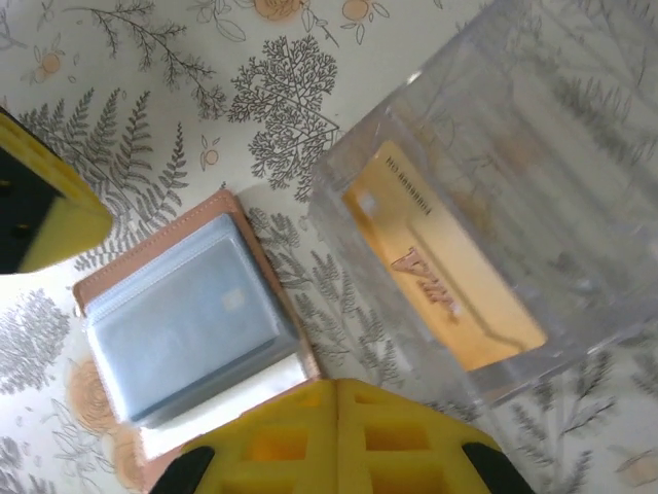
Q1. Answer this for the image: the surface at (265, 276) closer to the camera than the surface at (233, 431)? Return a boolean.
A1. False

Q2. What's the camera depth reading for the surface at (285, 378)? (in millimeters)
A2. 181 mm.

Q3. Camera distance of the surface at (635, 80)? (in millimeters)
A3. 165 mm.

Q4. closer one? the surface at (73, 141) / the surface at (109, 349)
A4. The surface at (109, 349).

Q5. Quick one: depth of the surface at (78, 266)? (in millimeters)
A5. 223 mm.

Q6. dist the surface at (109, 349) to the surface at (233, 431)? (in millimeters)
A6. 161 mm.

